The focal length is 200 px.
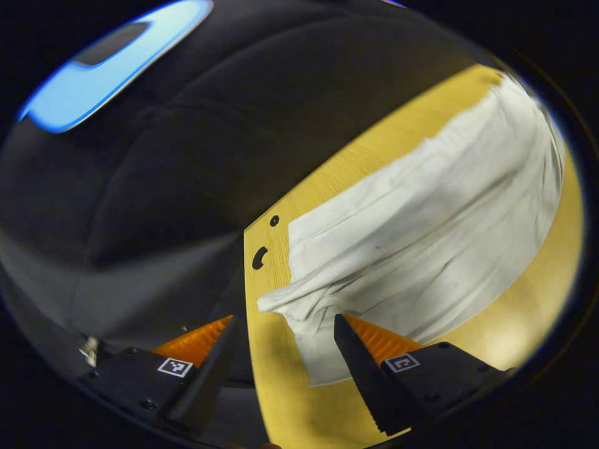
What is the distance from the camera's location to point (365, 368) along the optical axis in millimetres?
72

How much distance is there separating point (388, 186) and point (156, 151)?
0.30 meters

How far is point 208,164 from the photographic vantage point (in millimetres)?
243

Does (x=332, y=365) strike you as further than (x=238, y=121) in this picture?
No

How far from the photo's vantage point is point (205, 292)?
386 mm

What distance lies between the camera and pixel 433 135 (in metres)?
0.22

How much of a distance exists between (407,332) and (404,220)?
11.9 centimetres

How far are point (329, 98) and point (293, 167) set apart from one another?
0.458ft

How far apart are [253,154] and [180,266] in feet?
0.97

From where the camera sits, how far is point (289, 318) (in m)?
0.20

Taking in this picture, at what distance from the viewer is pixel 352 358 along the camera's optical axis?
9.1 cm

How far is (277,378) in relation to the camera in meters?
0.17

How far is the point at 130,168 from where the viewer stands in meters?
0.19

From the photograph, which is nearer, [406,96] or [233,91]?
[233,91]

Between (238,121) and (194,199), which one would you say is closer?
(238,121)

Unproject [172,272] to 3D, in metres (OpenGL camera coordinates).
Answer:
(-0.263, -0.115, -0.344)

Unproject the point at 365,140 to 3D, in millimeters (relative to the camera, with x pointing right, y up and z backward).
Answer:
(117, 166, -306)
